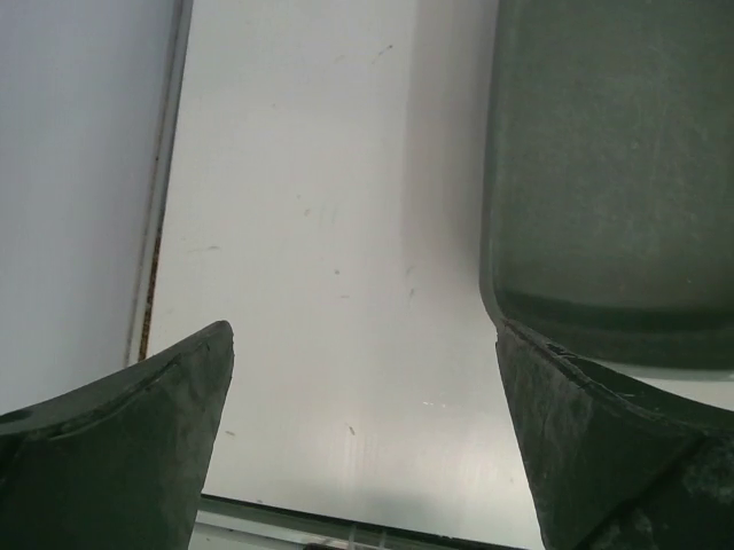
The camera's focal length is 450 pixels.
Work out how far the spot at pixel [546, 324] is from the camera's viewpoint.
0.362 m
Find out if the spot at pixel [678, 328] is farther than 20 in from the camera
no
